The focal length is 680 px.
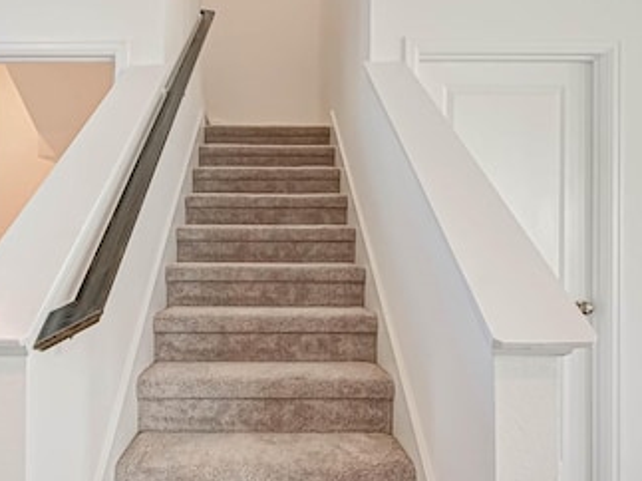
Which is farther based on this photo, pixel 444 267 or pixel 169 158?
pixel 169 158

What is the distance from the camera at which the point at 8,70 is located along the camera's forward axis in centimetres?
476

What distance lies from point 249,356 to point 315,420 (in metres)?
0.37

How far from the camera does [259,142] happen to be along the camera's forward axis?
4.14m

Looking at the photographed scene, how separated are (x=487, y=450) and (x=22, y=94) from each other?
14.7ft

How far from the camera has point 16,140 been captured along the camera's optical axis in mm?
5149

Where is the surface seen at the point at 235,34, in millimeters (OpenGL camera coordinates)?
(-672, 1594, -5247)

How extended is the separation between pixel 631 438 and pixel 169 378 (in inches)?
75.5

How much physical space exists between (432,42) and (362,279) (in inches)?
40.0

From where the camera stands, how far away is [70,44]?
282cm

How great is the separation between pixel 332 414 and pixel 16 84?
150 inches

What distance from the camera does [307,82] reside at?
5259 mm

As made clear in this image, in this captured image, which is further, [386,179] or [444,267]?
[386,179]

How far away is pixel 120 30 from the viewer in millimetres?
2842

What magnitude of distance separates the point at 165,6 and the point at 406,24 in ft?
3.43

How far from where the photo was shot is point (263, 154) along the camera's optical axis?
12.5 ft

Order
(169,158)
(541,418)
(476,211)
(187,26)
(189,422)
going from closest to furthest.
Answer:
(541,418)
(476,211)
(189,422)
(169,158)
(187,26)

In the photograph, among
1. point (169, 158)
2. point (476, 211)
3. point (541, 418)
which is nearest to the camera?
point (541, 418)

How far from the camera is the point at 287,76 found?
526 cm

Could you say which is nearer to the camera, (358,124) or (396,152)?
(396,152)

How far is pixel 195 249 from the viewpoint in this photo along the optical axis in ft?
9.74

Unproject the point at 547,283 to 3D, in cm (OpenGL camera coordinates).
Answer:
(46, -9, -146)

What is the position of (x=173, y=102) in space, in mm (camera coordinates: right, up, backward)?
(-540, 503, -2449)
